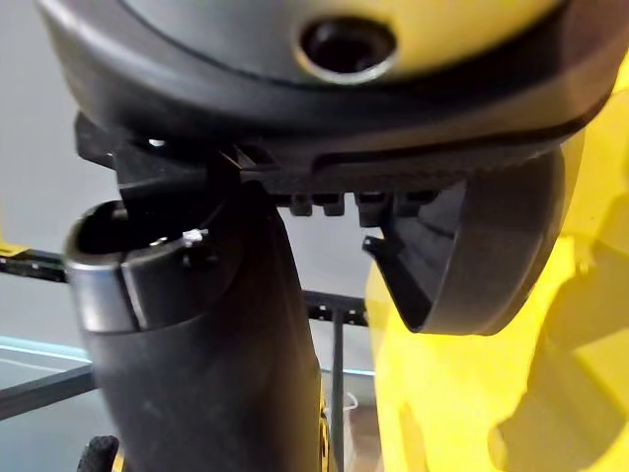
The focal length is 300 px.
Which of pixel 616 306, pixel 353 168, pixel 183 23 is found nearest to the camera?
pixel 183 23

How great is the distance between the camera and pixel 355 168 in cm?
6.7

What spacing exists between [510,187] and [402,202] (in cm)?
5.1

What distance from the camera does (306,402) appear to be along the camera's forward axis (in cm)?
7.6

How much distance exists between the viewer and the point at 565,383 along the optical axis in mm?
110

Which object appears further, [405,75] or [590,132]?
[590,132]

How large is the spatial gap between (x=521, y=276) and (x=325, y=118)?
0.119m

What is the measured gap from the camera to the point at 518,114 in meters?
0.052

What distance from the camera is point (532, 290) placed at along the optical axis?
0.422 feet

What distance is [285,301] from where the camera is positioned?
70 millimetres

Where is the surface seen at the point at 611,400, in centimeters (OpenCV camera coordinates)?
(9.7, 5.3, 9.3)

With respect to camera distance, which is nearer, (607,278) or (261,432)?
(261,432)

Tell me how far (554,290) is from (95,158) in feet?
0.532

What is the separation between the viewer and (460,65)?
4.7 cm

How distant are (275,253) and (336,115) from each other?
3.2cm

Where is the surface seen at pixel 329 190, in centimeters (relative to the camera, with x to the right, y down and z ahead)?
(0.4, -1.2, 8.1)

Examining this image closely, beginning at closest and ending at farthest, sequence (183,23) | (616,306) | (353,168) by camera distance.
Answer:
(183,23) → (353,168) → (616,306)

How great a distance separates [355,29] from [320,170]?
2.8 centimetres

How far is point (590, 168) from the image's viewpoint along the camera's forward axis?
0.113m

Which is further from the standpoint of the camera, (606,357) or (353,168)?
(606,357)

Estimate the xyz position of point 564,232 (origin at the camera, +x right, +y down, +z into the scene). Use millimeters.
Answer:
(101, -1, 119)

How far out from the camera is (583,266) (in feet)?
0.363
